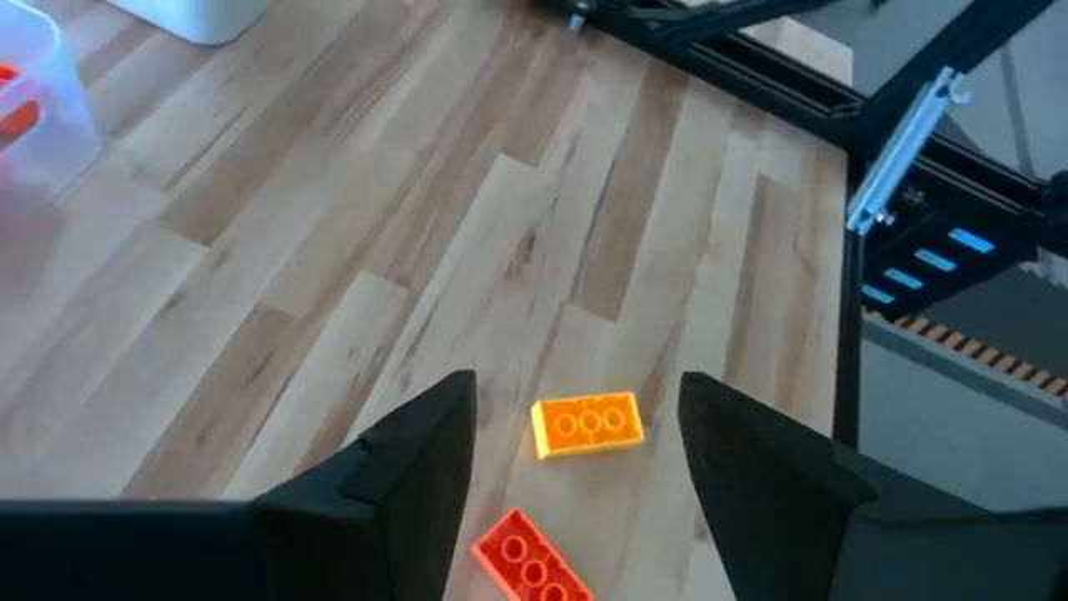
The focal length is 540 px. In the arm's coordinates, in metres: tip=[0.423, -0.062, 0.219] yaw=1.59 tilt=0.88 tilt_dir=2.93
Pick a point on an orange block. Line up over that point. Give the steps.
Orange block: at (584, 424)
Where the gripper would land: (453, 528)
Offset right in the picture ≈ 0.072 m
Offset up in the picture ≈ 0.058 m
Picture right, in the arm's axes = (cos(yaw), sin(yaw)) = (cos(1.59), sin(1.59)) = (-0.019, 1.000)
Picture up, in the arm's axes = (-sin(yaw), cos(yaw)) = (-1.000, -0.019)
Move = offset right * picture right + offset up * picture up = 0.072 * (-0.019, 1.000) + 0.058 * (-1.000, -0.019) = (-0.059, 0.071) m
Target = tip + move = (0.423, -0.062) + (-0.059, 0.071) = (0.364, 0.009) m
Distance to move = sqrt((-0.059)^2 + 0.071^2) = 0.092 m
Lined up already (within 0.02 m)? 0.092 >= 0.02, so no
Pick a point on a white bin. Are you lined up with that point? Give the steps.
White bin: at (50, 149)
Where the gripper would land: (453, 528)
Offset right in the picture ≈ -0.250 m
Offset up in the picture ≈ 0.192 m
Picture right, in the arm's axes = (cos(yaw), sin(yaw)) = (cos(1.59), sin(1.59)) = (-0.019, 1.000)
Picture up, in the arm's axes = (-sin(yaw), cos(yaw)) = (-1.000, -0.019)
Move = offset right * picture right + offset up * picture up = -0.250 * (-0.019, 1.000) + 0.192 * (-1.000, -0.019) = (-0.187, -0.254) m
Target = tip + move = (0.423, -0.062) + (-0.187, -0.254) = (0.236, -0.316) m
Distance to move = sqrt((-0.187)^2 + (-0.254)^2) = 0.315 m
Lined up (within 0.02 m)? 0.315 >= 0.02, so no
